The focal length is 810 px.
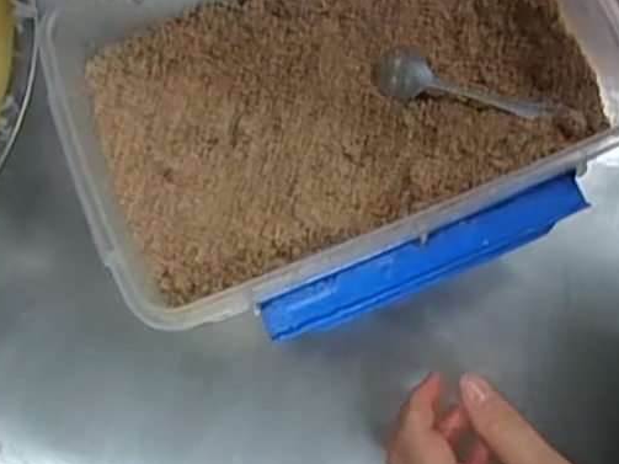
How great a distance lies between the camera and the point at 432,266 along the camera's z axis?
1.412 feet

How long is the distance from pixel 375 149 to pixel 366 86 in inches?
1.63

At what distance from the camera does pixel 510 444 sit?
36.3 centimetres

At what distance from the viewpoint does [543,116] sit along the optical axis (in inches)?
18.30

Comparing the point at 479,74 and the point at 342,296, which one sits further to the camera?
the point at 479,74

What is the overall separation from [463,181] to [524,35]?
115 mm

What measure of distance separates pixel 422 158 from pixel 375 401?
14.7cm

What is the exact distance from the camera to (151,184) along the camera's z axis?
46.5cm

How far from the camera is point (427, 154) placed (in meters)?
0.468

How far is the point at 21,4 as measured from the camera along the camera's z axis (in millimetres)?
454

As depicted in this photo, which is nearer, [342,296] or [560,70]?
[342,296]

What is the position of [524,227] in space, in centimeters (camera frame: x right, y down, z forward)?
(11.7, -0.3, 43.2)

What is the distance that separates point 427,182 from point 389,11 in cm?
12.5

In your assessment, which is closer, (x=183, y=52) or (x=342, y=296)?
(x=342, y=296)

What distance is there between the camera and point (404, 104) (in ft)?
1.611

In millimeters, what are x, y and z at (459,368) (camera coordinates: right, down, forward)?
(91, 82, 491)

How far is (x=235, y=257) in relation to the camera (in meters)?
0.452

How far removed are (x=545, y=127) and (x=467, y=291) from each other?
110mm

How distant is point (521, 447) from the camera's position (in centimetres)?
36.2

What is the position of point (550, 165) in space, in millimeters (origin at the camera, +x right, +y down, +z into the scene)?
(129, -35, 422)

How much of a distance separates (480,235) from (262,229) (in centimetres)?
11.9
